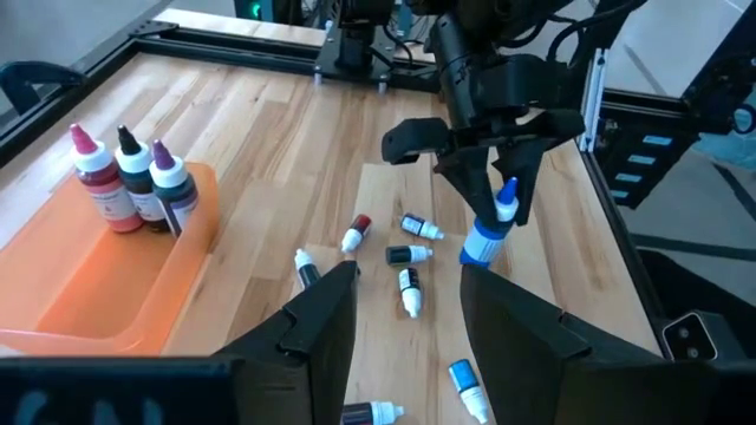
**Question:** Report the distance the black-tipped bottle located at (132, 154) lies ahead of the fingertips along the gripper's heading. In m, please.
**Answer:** approx. 0.234 m

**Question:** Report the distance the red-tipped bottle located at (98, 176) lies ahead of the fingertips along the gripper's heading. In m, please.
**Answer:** approx. 0.229 m

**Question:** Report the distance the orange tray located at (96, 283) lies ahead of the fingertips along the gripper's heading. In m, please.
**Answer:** approx. 0.211 m

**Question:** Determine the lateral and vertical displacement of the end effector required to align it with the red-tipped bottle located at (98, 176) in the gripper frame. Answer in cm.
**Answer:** left 26.0 cm / down 2.6 cm

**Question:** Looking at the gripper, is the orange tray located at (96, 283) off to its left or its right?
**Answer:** left

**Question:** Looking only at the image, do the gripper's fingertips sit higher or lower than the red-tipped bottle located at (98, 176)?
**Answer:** lower

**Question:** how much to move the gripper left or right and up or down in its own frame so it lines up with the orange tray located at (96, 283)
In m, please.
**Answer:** left 0.275 m / down 0.124 m

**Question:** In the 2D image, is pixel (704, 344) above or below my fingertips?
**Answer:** below

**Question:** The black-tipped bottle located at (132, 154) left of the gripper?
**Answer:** yes

